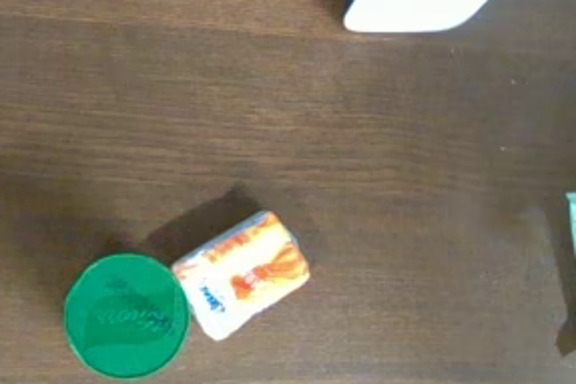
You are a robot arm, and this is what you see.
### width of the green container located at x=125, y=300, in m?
approximately 0.063 metres

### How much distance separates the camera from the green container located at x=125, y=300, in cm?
approximately 34.0 centimetres

